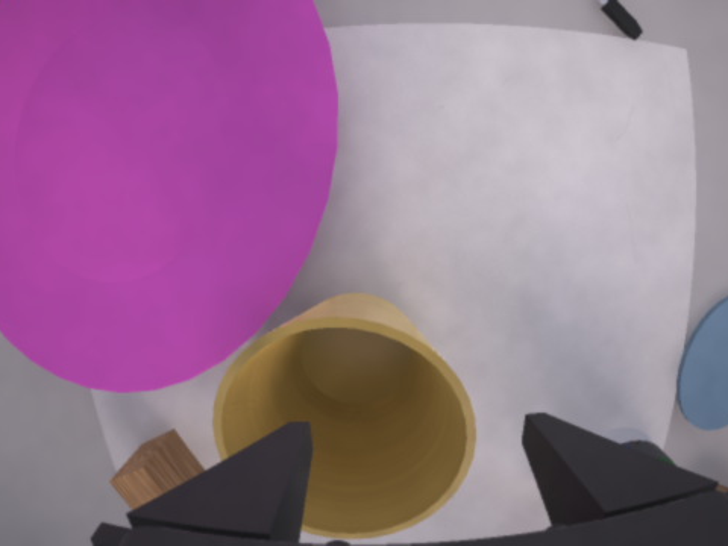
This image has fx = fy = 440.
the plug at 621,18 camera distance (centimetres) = 16.8
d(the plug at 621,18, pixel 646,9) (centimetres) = 2.5
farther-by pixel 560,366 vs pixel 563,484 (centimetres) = 12.6
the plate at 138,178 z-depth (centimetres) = 19.5
